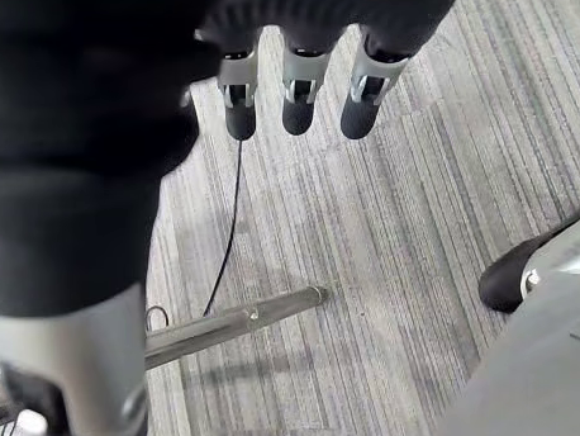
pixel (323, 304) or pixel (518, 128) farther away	Pixel (323, 304)
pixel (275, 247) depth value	703 millimetres
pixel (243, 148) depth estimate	733 millimetres
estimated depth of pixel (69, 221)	52 millimetres
